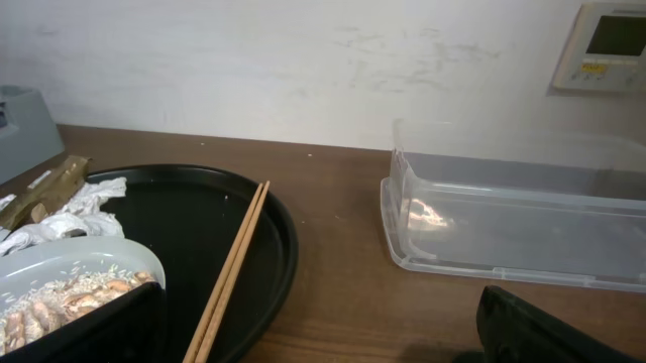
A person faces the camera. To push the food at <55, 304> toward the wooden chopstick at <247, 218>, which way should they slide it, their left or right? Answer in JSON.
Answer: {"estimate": "left"}
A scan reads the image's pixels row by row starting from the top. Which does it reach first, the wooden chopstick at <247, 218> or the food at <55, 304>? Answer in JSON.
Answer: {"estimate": "the wooden chopstick"}
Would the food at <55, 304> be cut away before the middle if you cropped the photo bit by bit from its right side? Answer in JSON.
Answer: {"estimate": "no"}
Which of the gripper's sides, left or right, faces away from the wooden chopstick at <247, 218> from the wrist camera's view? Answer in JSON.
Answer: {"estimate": "right"}
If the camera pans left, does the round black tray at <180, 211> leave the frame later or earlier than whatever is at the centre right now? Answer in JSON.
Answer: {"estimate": "later"}
